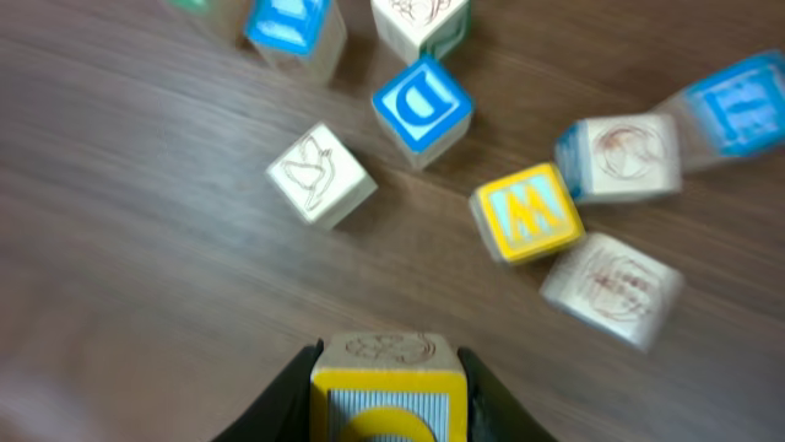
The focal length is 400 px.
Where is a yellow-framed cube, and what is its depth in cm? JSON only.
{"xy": [524, 213], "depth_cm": 14.8}
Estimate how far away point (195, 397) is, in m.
0.183
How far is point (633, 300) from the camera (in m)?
0.141
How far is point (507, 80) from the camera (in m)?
0.183
